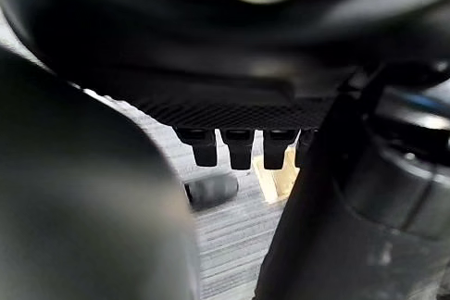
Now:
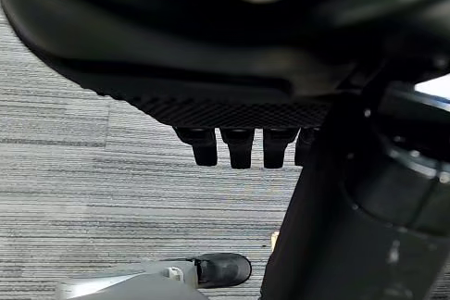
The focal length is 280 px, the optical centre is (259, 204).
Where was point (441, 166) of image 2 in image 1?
on the gripper
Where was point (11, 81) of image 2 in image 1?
out of view
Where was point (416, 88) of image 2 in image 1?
moved
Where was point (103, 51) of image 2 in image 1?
on the gripper
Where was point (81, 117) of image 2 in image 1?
hidden
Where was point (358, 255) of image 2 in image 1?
on the gripper
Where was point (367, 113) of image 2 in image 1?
on the gripper
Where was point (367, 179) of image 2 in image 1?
on the gripper
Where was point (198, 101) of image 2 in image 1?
on the gripper
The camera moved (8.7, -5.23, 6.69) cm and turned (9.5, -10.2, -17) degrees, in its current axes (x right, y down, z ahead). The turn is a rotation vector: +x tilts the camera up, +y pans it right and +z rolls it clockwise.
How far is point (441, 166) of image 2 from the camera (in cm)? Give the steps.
In image 1: it moves with the camera, so can't triangulate
Estimated depth ~ 3.7 cm
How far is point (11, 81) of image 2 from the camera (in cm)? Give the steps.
In image 1: out of view, so can't triangulate
Estimated depth ~ 59.5 cm
